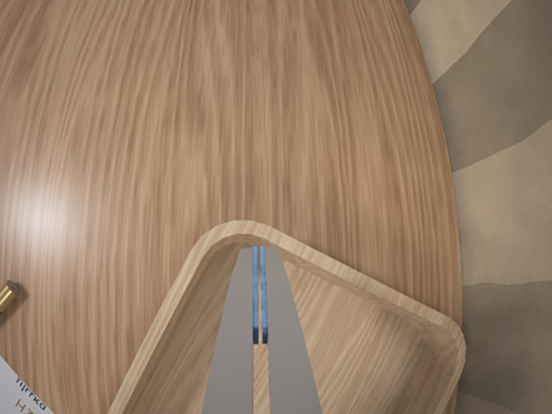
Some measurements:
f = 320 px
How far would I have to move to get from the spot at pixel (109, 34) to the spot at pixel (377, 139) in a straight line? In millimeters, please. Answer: 266 millimeters
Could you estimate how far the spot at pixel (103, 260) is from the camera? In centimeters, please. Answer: 20.6 centimeters
